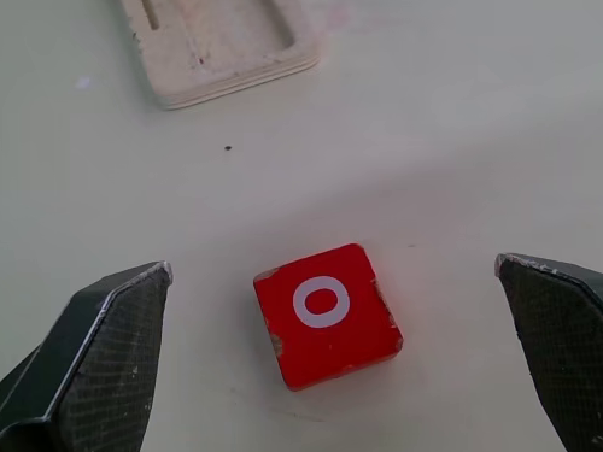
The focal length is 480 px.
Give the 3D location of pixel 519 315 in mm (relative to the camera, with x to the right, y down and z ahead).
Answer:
(42, 17, 92)

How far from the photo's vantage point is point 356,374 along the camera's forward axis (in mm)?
124

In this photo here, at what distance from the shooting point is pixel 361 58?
0.569 ft

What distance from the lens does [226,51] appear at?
0.174m

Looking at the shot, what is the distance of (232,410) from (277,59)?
0.117 meters

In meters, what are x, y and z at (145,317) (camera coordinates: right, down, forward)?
(-0.028, 0.017, 0.085)

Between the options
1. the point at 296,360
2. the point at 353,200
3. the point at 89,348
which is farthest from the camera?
the point at 353,200

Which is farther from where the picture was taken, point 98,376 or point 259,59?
point 259,59

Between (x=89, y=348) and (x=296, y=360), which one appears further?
(x=296, y=360)

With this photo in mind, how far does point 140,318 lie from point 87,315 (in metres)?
0.014

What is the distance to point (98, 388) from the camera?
6.5 centimetres

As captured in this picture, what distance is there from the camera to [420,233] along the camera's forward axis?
14.2 cm

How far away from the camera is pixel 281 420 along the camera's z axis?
0.389 feet

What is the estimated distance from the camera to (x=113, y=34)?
0.183m

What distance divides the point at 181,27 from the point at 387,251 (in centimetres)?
11.4

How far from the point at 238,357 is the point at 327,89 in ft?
0.315

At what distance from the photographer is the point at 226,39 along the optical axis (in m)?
0.177

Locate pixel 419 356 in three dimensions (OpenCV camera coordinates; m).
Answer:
(0.031, 0.035, 0.125)

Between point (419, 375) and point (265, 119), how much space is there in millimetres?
95

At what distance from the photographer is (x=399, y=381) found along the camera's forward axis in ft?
0.402

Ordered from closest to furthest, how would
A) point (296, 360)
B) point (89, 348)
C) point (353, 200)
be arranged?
point (89, 348) < point (296, 360) < point (353, 200)

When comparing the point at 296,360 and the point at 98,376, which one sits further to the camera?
the point at 296,360

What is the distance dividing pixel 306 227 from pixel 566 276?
0.258ft
